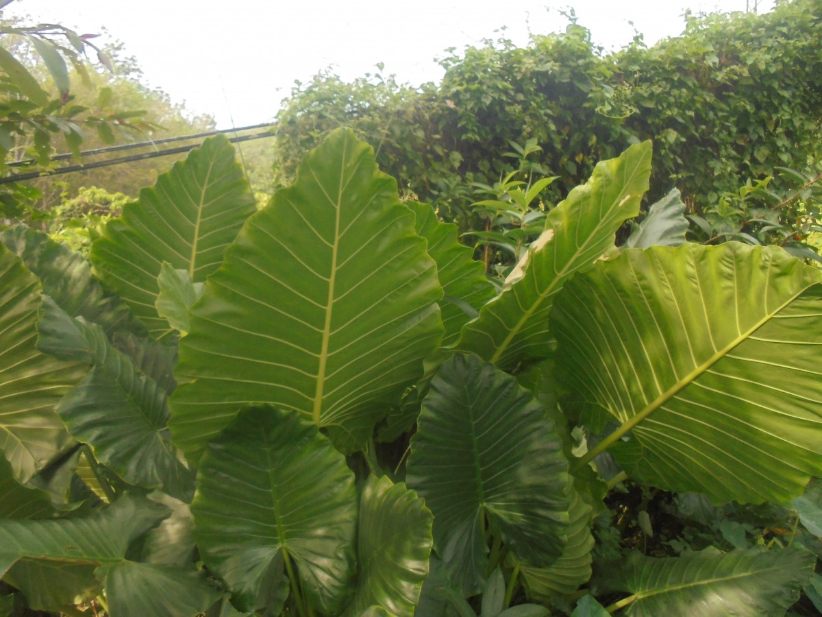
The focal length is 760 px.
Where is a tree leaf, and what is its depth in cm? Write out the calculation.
Location: (314, 307)
Opposite edges: (190, 457), (395, 184)
Size in pixels = sqrt((395 - 190)**2 + (457 - 184)**2) = 341 px
Actual size ~ 69.8 cm
Distance from the camera = focal length * actual size / size in pixels = 760 * 69.8 / 341 = 155.6 cm
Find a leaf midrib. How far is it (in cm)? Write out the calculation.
Location: (329, 303)
Opposite edges: (316, 424), (346, 140)
Size in pixels = sqrt((346 - 316)**2 + (424 - 140)**2) = 286 px
Actual size ~ 61.9 cm
Distance from the camera = focal length * actual size / size in pixels = 760 * 61.9 / 286 = 164.5 cm
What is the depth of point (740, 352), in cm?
159.7
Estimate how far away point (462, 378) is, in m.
1.727
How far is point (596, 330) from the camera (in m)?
1.814
